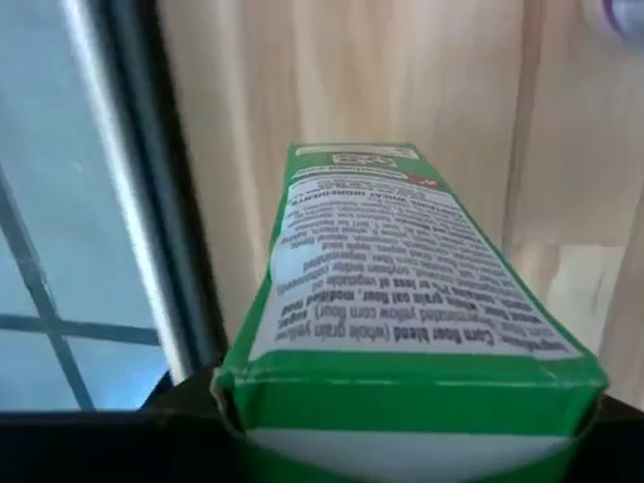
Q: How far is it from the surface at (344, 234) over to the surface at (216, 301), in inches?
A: 6 in
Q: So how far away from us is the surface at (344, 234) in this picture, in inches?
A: 3 in
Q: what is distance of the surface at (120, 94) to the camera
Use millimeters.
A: 174 mm
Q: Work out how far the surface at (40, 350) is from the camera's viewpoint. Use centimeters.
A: 154 cm
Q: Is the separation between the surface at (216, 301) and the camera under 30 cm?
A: yes
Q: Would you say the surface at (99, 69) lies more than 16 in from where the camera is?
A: no
